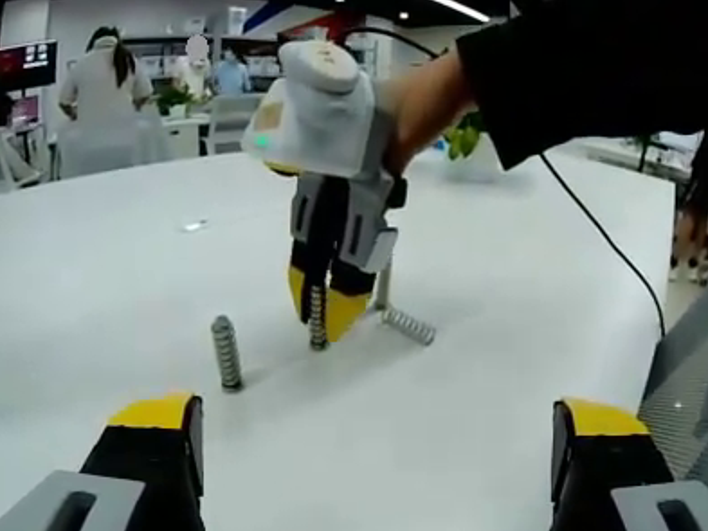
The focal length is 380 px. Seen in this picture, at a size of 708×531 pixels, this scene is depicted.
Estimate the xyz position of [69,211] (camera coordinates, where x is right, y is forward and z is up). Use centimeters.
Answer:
(-55.9, 58.7, 8.7)

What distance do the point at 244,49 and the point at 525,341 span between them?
18.772 feet

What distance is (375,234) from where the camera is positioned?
0.794 ft

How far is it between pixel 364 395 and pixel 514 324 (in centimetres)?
17.0

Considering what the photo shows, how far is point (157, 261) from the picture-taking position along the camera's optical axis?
1.423ft

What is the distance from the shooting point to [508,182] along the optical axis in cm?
94.5

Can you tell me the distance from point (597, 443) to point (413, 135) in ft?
0.679

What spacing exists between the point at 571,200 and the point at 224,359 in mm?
862

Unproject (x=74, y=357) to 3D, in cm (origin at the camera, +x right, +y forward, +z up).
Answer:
(-24.0, 25.7, -8.5)

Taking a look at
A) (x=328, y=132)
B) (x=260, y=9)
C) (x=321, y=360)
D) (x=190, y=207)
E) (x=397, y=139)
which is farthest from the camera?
(x=260, y=9)

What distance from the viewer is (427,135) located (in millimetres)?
240

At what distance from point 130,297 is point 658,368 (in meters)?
0.538

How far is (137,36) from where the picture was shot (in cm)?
401.9

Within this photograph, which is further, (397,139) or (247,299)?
(247,299)

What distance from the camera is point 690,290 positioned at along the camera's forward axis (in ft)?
6.420

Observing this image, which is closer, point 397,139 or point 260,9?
point 397,139

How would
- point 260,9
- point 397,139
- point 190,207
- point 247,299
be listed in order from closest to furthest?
point 397,139
point 247,299
point 190,207
point 260,9

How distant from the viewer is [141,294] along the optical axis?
1.184 feet

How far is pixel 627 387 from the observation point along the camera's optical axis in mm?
245

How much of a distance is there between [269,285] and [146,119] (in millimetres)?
1245

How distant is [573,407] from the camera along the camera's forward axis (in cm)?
9.5

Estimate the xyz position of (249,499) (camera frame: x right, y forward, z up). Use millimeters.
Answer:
(-60, 177, -130)
